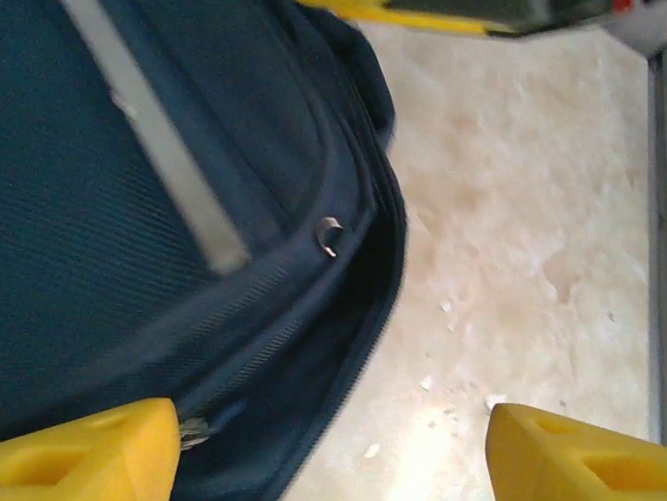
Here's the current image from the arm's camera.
measured depth of pixel (534, 371)	26.7 cm
depth at pixel (581, 191)	36.0 cm
real distance pixel (218, 36) to pixel (380, 278)	10.7 cm
distance camera to pixel (218, 36)	16.7 cm
pixel (312, 454) distance to camera	20.5 cm
distance camera to pixel (153, 111)	14.7 cm
